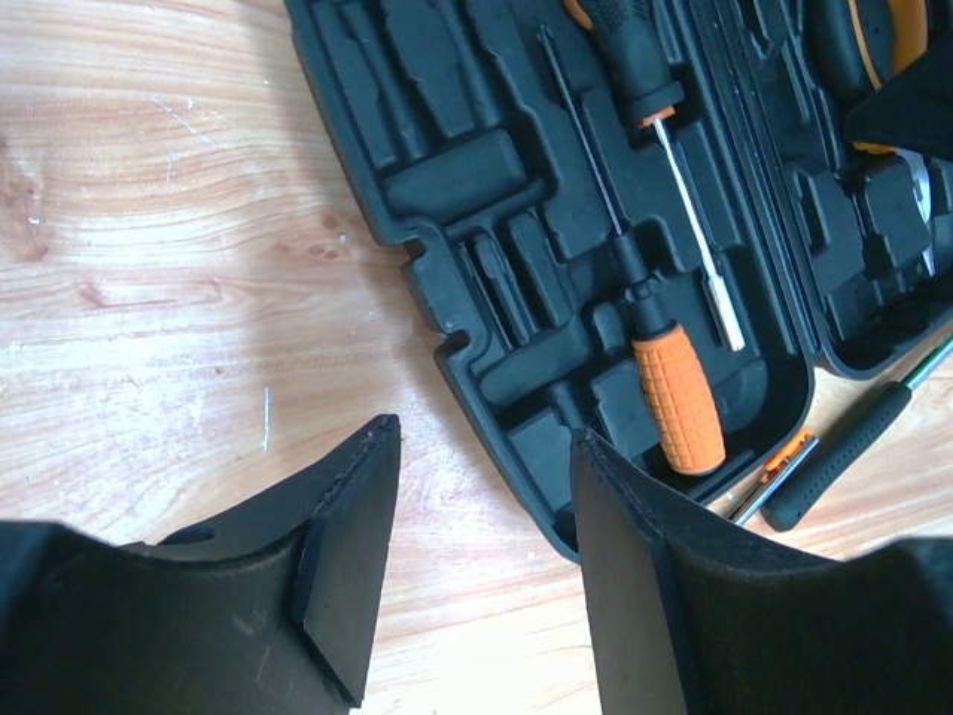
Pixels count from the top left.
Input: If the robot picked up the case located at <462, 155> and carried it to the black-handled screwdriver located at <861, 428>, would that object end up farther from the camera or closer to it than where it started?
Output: farther
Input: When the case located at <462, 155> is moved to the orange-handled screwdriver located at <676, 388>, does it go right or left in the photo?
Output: right
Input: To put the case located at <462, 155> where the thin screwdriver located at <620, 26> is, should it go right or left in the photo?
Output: right
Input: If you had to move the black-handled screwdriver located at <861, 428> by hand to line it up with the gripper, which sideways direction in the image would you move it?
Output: left
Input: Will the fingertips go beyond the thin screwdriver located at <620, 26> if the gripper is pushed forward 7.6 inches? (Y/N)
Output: Y
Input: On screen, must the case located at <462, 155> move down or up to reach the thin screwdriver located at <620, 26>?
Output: up
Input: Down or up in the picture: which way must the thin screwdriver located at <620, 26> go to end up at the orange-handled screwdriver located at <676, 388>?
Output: down
